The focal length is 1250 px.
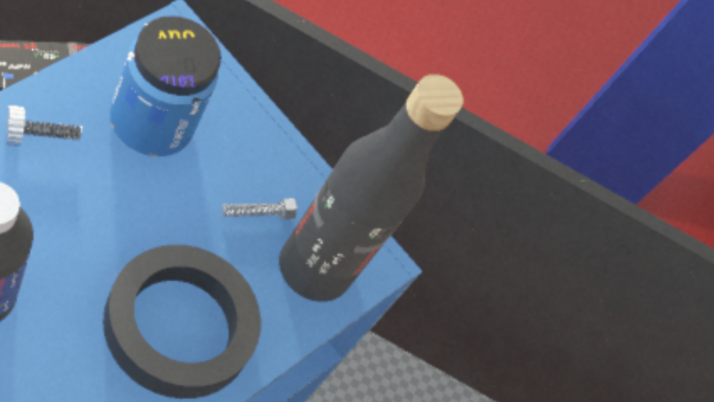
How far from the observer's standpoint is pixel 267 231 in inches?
38.15

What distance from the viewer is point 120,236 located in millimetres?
920

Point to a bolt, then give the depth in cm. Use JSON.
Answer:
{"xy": [36, 128], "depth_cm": 91.9}

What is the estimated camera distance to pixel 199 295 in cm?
91.9

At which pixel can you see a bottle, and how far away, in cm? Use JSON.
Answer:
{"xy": [367, 195], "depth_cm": 83.7}

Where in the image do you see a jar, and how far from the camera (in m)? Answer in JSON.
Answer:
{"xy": [165, 86], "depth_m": 0.891}

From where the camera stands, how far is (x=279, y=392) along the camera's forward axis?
1081 millimetres

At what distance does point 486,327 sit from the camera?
1775mm

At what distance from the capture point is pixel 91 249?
90.5 centimetres
